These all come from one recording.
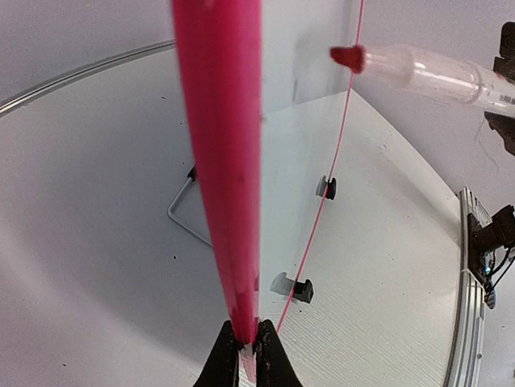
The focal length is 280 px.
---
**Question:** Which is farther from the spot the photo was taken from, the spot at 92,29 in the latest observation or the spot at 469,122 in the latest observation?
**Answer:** the spot at 469,122 in the latest observation

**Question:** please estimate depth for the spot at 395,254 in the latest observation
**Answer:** 0.386 m

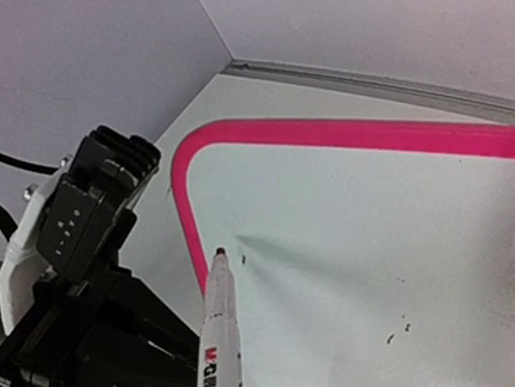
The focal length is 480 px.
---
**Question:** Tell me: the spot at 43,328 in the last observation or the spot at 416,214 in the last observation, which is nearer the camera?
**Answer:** the spot at 416,214 in the last observation

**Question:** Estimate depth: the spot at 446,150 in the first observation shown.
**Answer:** 0.618 m

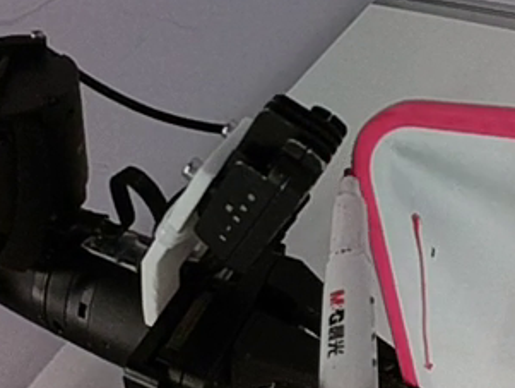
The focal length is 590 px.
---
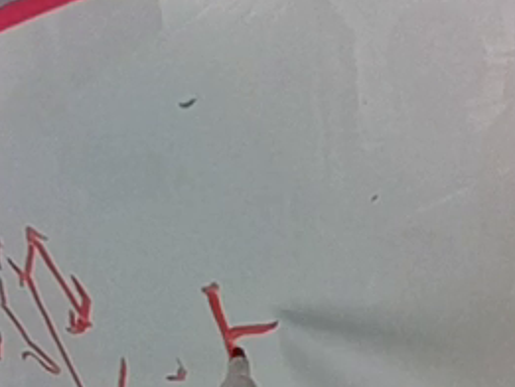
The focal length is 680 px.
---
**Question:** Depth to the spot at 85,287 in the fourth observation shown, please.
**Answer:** 0.186 m

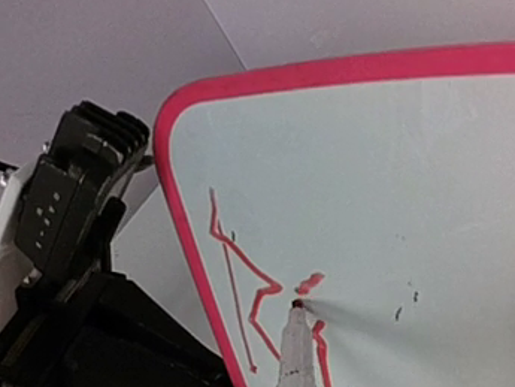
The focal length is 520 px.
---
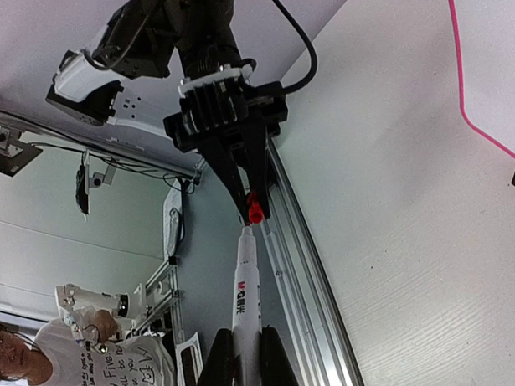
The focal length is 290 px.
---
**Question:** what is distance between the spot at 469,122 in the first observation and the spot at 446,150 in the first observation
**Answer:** 0.105 m

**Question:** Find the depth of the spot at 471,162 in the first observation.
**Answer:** 0.591 m

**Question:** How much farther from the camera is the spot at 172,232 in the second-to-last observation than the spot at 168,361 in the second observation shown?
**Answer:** 0.393 m

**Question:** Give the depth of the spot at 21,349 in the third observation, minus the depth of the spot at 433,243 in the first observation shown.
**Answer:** 0.174 m

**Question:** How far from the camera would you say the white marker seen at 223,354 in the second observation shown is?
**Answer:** 0.107 m

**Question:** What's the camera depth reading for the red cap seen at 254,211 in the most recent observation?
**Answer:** 0.225 m

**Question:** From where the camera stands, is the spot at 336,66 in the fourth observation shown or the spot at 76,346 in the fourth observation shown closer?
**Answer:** the spot at 336,66 in the fourth observation shown

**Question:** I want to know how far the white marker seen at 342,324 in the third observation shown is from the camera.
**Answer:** 0.104 m

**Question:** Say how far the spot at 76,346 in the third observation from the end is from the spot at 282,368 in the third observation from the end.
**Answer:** 0.072 m

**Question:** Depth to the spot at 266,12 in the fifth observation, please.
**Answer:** 0.625 m

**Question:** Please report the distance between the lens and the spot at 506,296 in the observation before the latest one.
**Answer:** 0.109 m

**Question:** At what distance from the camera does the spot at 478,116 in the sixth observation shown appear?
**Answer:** 0.262 m

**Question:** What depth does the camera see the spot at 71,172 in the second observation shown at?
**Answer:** 0.149 m

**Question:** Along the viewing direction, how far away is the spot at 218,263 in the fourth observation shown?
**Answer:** 0.160 m

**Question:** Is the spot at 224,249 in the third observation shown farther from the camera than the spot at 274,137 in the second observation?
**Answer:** yes

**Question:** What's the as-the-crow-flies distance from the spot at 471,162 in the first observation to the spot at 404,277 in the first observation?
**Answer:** 0.471 m

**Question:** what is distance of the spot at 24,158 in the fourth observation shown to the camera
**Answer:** 0.175 m

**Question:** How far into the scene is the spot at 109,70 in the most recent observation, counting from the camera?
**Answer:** 0.283 m

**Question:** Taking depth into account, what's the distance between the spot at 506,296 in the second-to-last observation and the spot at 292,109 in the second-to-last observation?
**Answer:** 0.067 m

